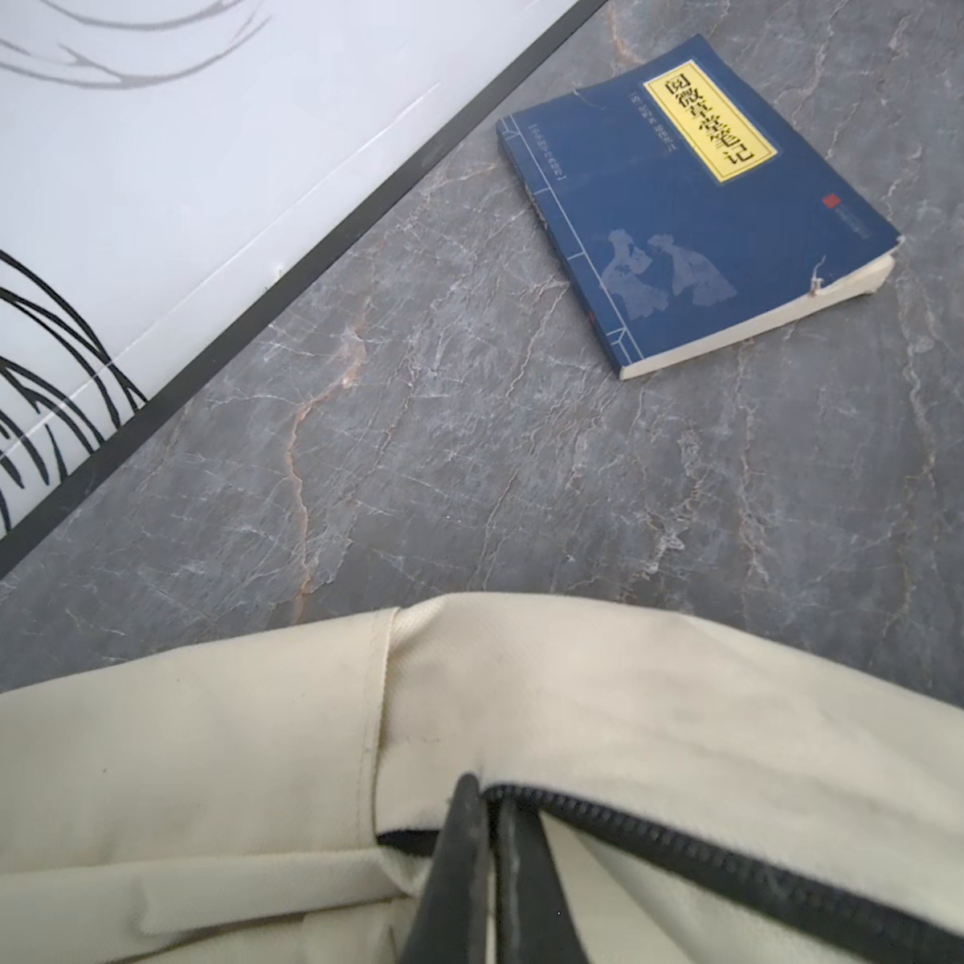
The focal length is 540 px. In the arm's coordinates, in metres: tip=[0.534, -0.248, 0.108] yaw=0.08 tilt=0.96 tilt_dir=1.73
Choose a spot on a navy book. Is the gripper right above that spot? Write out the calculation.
Navy book: at (697, 210)
Spot straight below the gripper: (524, 793)
Error right in the image ≈ 0.095 m
Error up in the image ≈ 0.243 m
Image right, in the arm's axes = (cos(yaw), sin(yaw)) = (cos(0.08), sin(0.08)) = (0.997, 0.080)
Image up, in the arm's axes = (-sin(yaw), cos(yaw)) = (-0.080, 0.997)
Move = error right · image right + error up · image up = 0.095 · (0.997, 0.080) + 0.243 · (-0.080, 0.997) = (0.075, 0.250) m
New position = tip + move = (0.534, -0.248) + (0.075, 0.250) = (0.609, 0.002) m
Distance to move = √(0.075² + 0.250²) = 0.261 m
Lined up (within 0.02 m)? 0.261 ≥ 0.02, so no
